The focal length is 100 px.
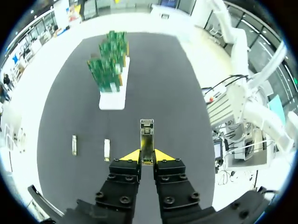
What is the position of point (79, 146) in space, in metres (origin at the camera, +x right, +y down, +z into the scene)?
(-0.204, 0.095, 0.221)

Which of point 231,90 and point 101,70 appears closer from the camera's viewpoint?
point 101,70

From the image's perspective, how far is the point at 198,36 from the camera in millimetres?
2592

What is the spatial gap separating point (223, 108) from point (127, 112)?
24.19 inches

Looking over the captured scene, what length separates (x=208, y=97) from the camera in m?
0.604

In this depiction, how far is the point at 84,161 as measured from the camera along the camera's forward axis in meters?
0.206

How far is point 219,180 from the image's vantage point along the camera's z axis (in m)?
0.859

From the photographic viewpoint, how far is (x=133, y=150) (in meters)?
0.243

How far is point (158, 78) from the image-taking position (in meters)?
0.345

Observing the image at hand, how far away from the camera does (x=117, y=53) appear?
8.43 inches

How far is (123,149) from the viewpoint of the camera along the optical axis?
0.241 meters

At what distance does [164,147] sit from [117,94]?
21.2 centimetres

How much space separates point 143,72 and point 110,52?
0.526 ft

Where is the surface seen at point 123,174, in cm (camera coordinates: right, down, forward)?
(-2.2, 5.1, 6.8)

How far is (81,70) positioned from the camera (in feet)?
1.064

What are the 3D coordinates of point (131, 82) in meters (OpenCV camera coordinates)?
(-0.065, -0.108, 0.323)

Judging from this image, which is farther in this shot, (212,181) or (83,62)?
(83,62)

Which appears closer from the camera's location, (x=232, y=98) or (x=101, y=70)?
(x=101, y=70)

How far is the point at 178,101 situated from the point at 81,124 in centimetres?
32.5

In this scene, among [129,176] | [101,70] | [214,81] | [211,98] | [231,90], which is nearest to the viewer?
[129,176]

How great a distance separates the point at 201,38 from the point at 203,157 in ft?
13.950

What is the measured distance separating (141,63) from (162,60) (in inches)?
3.77

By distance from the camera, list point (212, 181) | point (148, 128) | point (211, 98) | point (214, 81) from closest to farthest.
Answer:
point (148, 128), point (212, 181), point (211, 98), point (214, 81)
